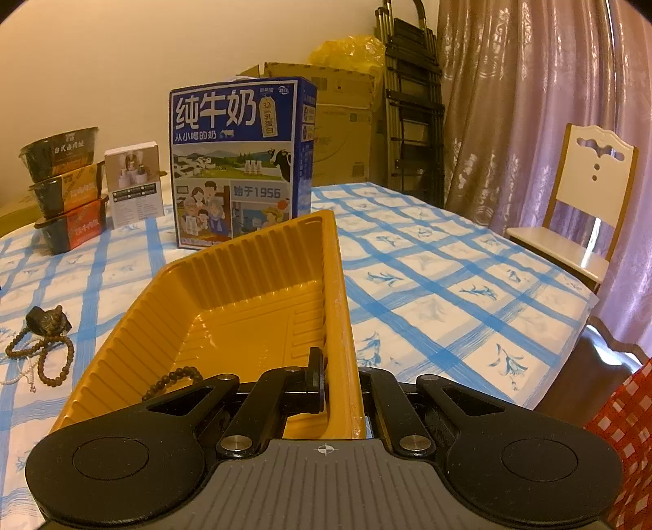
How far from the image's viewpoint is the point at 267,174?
16.32 inches

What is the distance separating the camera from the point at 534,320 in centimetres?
35.7

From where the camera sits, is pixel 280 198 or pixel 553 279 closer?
pixel 280 198

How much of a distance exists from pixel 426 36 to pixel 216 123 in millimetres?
1748

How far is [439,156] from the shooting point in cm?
164.4

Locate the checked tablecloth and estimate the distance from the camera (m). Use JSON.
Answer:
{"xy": [448, 285], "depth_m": 0.436}

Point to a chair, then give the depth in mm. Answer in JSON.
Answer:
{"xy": [579, 203], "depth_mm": 933}

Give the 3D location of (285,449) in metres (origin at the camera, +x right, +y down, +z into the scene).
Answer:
(-0.008, 0.034, 0.055)

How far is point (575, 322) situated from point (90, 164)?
3.243ft

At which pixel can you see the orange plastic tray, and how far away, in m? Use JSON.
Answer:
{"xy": [244, 302], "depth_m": 0.301}

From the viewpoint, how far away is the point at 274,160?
1.319 ft

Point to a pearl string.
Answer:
[16, 378]

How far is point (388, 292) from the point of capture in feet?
1.341

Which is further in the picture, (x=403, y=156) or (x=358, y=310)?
(x=403, y=156)

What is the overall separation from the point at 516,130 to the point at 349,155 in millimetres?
936

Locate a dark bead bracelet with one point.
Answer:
(172, 380)

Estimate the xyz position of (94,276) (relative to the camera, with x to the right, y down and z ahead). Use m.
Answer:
(-0.380, -0.010, 0.398)

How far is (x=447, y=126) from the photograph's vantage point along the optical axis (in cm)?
155.1

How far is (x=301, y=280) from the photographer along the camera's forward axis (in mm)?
292

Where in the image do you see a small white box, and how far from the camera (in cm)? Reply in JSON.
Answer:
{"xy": [135, 188], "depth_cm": 58.0}

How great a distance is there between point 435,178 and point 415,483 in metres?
1.916

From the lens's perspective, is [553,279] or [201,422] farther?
[553,279]

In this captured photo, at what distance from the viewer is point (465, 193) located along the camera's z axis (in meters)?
1.590
